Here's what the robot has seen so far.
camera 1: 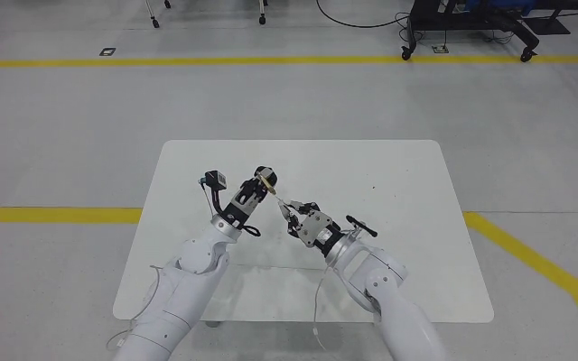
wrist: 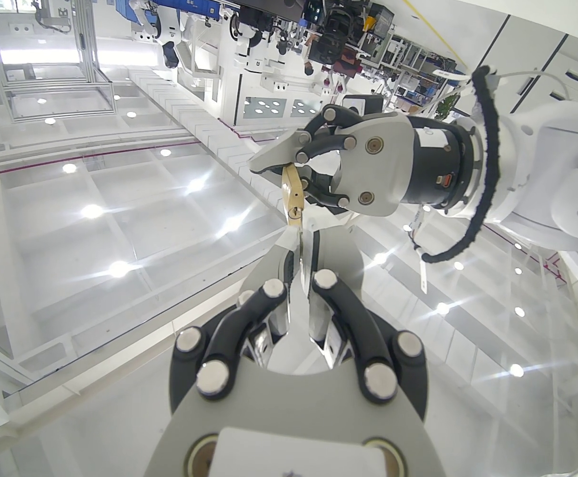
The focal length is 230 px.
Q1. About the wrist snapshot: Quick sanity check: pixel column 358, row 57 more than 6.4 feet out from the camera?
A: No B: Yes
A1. B: Yes

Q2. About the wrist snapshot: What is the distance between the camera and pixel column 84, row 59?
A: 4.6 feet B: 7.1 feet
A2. B: 7.1 feet

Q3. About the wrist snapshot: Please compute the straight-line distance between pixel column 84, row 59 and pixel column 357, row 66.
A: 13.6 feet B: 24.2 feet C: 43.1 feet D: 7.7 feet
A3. A: 13.6 feet

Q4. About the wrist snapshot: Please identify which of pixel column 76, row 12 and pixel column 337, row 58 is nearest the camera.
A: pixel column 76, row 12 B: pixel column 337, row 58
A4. A: pixel column 76, row 12

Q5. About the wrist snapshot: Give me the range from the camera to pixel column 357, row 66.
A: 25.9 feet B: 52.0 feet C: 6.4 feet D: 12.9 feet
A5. D: 12.9 feet

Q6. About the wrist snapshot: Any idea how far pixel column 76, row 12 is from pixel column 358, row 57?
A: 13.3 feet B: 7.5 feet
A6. A: 13.3 feet

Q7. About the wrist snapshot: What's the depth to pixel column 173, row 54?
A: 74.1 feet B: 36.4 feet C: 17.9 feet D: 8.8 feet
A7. D: 8.8 feet

